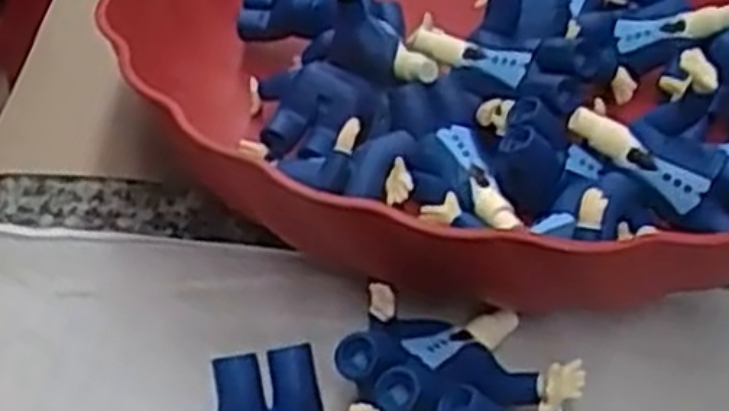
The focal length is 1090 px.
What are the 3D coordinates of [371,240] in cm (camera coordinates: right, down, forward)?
(0.1, 0.8, 25.9)

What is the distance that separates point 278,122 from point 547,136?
3.08 inches

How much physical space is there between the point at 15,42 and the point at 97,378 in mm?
1369

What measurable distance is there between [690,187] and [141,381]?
0.500 ft

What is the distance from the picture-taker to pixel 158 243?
30.3 centimetres

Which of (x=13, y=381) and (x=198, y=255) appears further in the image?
(x=198, y=255)

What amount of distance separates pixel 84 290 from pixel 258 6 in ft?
0.42

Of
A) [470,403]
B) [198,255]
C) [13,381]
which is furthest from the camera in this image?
[198,255]

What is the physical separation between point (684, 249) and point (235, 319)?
11.8 cm

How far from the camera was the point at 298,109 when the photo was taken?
322 mm

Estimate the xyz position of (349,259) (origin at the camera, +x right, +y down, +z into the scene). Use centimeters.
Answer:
(-0.4, 1.4, 27.5)

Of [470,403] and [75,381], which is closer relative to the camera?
[470,403]

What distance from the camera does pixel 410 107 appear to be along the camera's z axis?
0.33m

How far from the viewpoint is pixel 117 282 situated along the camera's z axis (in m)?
0.29

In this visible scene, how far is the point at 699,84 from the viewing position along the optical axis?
27.9 centimetres

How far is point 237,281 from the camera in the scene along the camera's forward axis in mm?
299

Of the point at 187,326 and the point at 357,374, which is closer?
the point at 357,374

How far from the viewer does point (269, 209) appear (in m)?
0.27

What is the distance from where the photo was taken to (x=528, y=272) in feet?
0.83

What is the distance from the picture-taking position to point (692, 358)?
287 mm

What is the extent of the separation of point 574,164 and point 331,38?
9.6 cm

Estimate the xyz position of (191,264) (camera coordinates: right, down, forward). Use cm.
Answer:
(-4.8, 1.6, 30.0)

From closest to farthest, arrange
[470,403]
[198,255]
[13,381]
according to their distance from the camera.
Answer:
[470,403]
[13,381]
[198,255]
